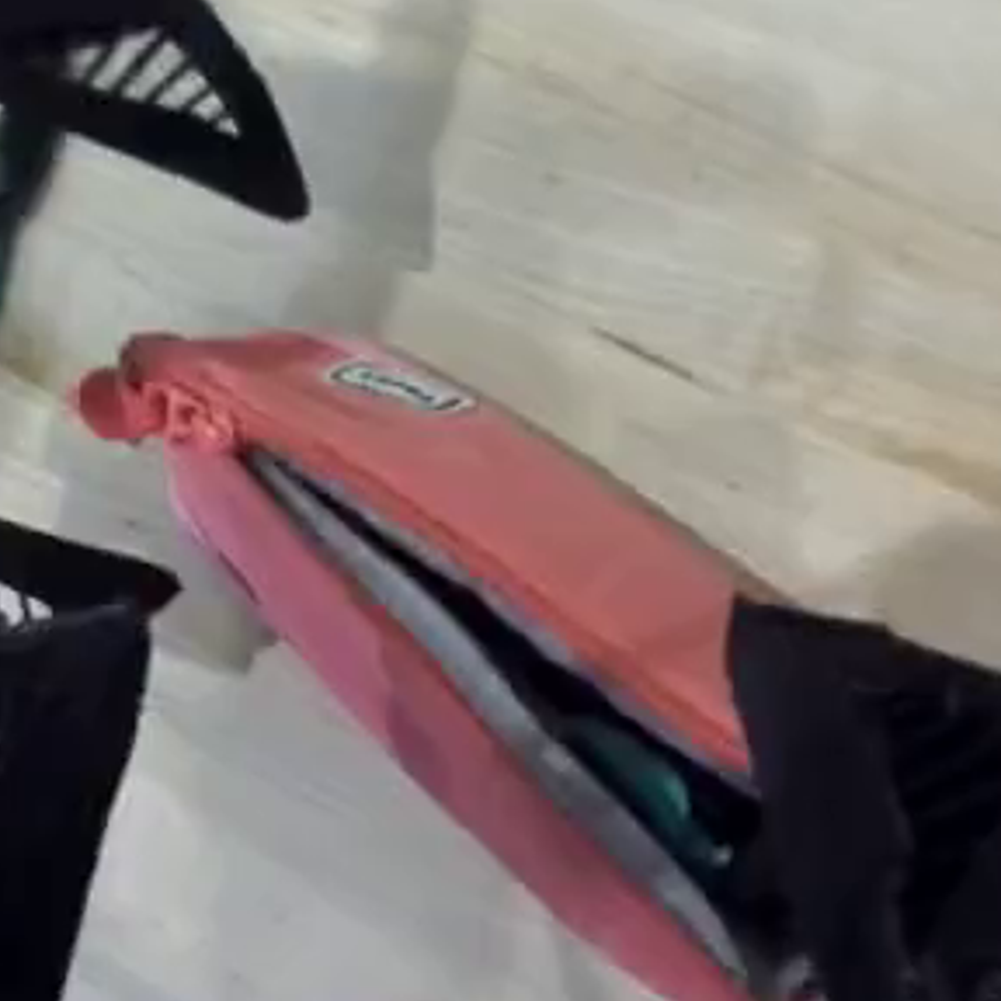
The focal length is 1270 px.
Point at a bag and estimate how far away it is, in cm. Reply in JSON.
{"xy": [495, 599], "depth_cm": 26.4}
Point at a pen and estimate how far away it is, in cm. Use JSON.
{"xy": [8, 210], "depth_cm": 42.0}
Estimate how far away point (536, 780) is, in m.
0.282
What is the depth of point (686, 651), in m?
0.249
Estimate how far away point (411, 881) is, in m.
0.369
